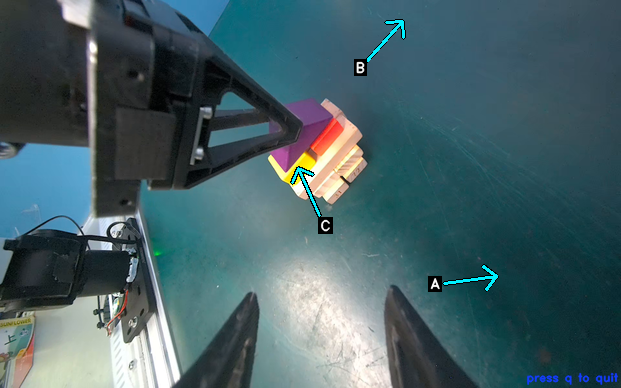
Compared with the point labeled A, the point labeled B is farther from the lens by four inches.
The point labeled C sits seven inches from the camera.
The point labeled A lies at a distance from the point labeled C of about six inches.
